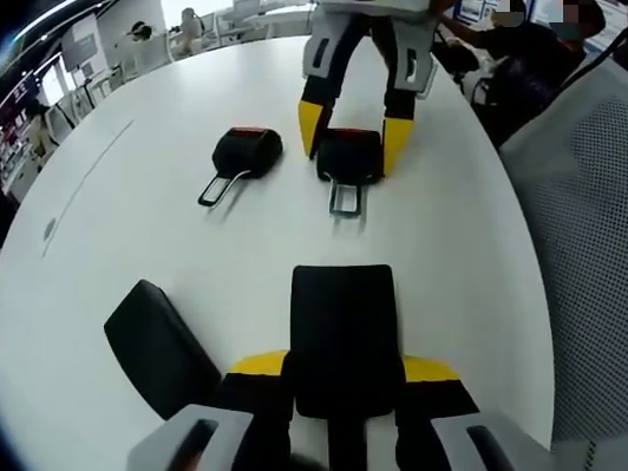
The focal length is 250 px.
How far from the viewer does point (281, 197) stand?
191 mm

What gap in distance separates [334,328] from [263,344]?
0.172 feet

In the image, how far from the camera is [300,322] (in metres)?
0.110

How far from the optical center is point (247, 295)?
151 millimetres

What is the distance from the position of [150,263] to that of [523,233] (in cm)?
30.7

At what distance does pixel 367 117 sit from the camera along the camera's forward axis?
24.6cm

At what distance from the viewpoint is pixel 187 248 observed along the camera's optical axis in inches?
6.78

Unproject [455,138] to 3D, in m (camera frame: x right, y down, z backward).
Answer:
(0.149, -0.105, -0.223)

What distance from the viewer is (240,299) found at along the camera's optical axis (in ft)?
0.492

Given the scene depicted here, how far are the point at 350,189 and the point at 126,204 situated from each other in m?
0.224

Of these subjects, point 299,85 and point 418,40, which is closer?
point 418,40

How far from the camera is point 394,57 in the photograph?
15.0 cm

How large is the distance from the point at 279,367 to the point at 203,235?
0.406ft

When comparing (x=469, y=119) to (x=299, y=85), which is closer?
(x=469, y=119)

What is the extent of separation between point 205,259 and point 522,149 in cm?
31.6

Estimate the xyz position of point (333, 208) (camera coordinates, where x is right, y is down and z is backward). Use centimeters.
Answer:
(1.4, -2.0, -18.0)

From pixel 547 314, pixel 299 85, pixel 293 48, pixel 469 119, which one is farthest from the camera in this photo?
pixel 293 48

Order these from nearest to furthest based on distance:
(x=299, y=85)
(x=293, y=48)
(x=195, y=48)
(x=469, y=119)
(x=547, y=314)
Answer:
(x=547, y=314) < (x=469, y=119) < (x=299, y=85) < (x=293, y=48) < (x=195, y=48)

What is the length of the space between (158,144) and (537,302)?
42.0 cm

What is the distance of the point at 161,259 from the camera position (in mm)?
169

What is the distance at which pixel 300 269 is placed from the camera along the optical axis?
0.398 ft

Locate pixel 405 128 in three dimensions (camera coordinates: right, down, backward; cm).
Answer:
(6.8, -8.2, -16.9)

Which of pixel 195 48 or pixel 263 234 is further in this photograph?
pixel 195 48
